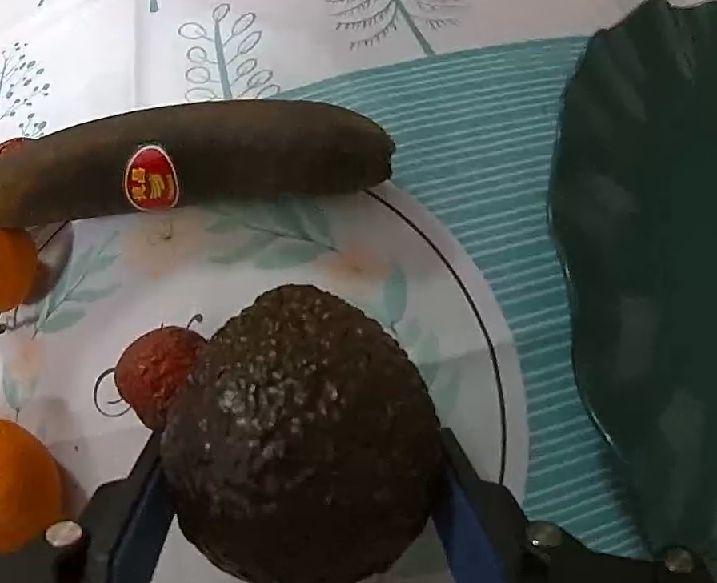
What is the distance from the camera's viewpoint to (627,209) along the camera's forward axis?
13.0 cm

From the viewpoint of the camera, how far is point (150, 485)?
0.278 feet

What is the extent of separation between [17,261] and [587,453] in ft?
0.631

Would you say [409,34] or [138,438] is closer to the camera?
[138,438]

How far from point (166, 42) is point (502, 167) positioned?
0.519 feet

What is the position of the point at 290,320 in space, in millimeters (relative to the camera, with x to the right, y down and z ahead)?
(-13, 6, 96)

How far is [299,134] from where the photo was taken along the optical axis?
0.132 metres

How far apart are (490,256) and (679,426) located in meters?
0.077

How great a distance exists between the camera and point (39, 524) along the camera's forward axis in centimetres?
11.1

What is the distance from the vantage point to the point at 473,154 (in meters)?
0.158

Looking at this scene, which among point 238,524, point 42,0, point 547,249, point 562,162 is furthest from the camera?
point 42,0

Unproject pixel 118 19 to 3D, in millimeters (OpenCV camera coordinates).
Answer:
(-121, -145, 205)

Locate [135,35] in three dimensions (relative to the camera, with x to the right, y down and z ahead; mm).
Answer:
(-105, -127, 198)

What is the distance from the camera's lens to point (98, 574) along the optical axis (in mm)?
59

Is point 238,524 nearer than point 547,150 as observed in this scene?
Yes

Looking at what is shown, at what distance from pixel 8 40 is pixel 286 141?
24.6cm

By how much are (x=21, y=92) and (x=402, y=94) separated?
0.648 feet

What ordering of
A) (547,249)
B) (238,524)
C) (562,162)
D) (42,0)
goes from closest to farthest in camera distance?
(238,524)
(562,162)
(547,249)
(42,0)

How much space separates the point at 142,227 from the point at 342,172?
0.077 m

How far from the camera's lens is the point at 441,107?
6.49 inches

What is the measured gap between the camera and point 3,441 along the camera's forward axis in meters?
0.113

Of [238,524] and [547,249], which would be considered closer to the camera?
[238,524]

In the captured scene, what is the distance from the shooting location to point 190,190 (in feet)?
0.464
